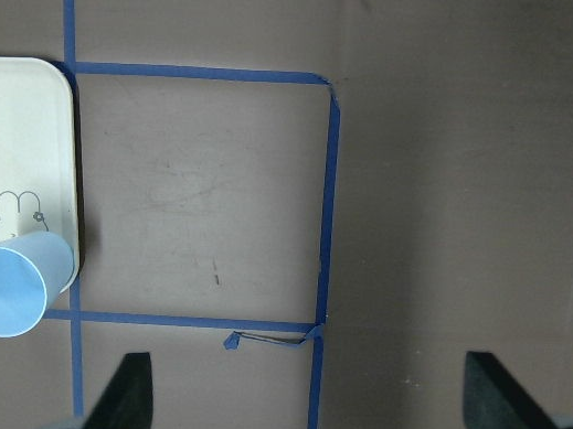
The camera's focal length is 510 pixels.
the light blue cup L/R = left
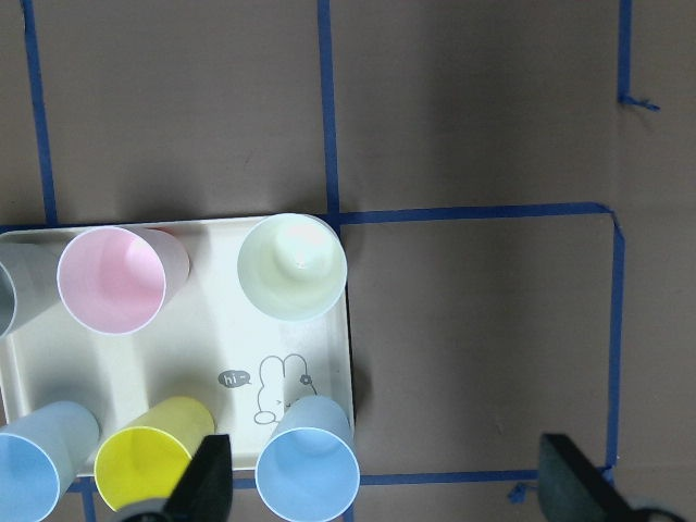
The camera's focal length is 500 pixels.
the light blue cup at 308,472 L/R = left
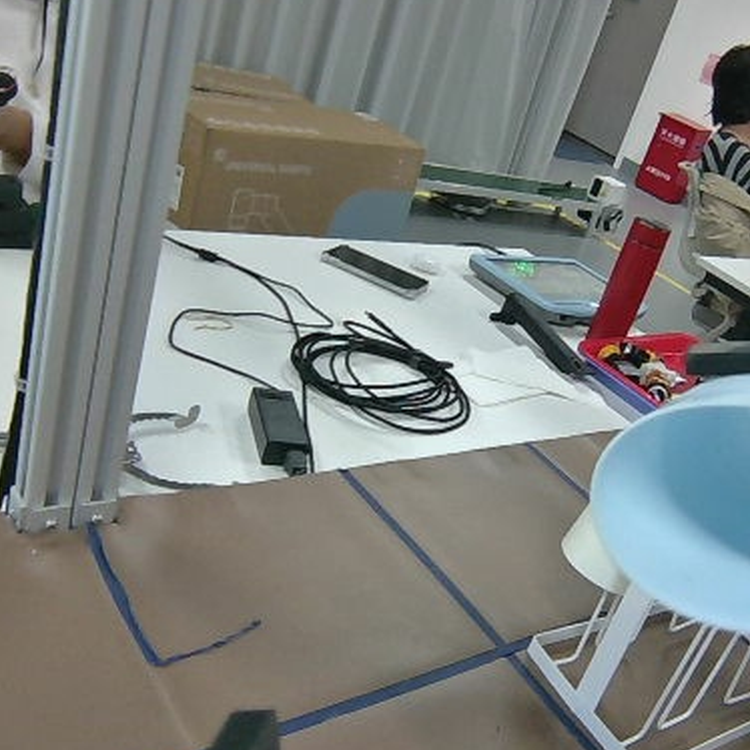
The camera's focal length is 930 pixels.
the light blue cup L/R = right
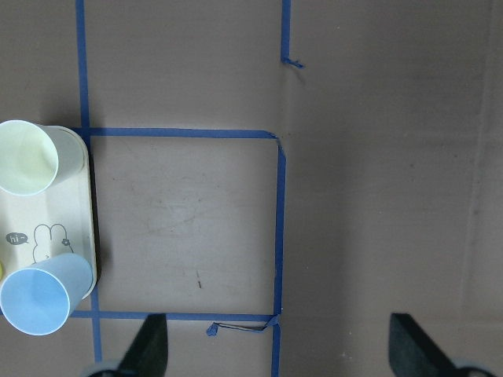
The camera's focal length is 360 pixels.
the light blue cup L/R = left
